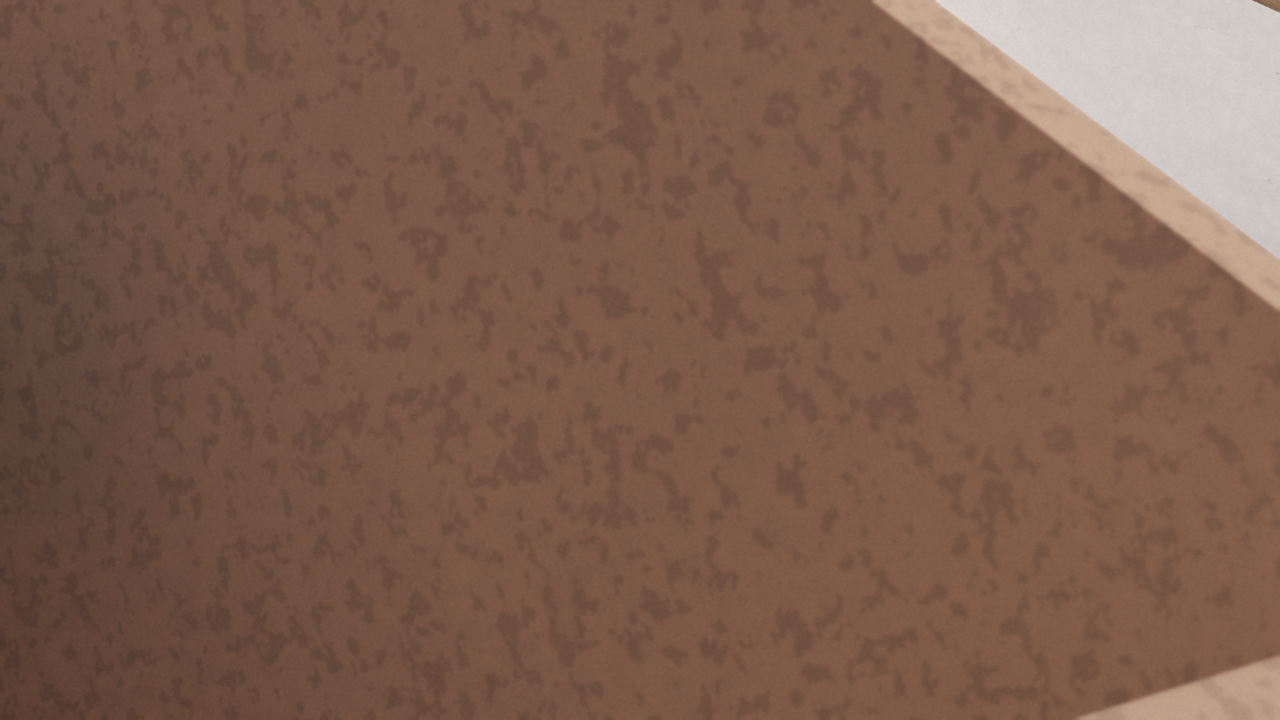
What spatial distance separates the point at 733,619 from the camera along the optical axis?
0.419 meters

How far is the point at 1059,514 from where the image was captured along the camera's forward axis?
38.8 cm

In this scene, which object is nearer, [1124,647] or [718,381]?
[1124,647]

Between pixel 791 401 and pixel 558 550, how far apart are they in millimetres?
39

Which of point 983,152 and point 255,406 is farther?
point 255,406

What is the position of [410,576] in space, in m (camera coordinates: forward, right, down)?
(0.453, -0.026, 0.024)

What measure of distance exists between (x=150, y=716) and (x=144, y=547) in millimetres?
21

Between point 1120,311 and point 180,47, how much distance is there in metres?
0.136

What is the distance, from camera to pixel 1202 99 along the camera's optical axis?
0.864m

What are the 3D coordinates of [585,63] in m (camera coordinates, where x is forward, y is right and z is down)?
(0.424, -0.006, -0.031)

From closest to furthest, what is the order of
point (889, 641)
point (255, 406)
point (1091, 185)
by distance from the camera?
1. point (1091, 185)
2. point (889, 641)
3. point (255, 406)

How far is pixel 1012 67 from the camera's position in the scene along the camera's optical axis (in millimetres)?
394

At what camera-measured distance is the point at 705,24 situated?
411 mm

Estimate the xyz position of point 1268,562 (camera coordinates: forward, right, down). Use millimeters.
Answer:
(371, 57, 19)

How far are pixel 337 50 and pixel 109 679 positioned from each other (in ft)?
0.296

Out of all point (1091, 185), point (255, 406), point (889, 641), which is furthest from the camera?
point (255, 406)

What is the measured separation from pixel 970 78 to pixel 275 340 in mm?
108

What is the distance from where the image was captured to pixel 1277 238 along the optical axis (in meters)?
0.816

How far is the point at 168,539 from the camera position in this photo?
482 mm

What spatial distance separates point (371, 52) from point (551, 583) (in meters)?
0.062

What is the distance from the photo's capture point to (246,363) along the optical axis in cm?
46.8

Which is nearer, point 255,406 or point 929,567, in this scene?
point 929,567

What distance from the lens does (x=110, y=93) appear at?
18.84 inches
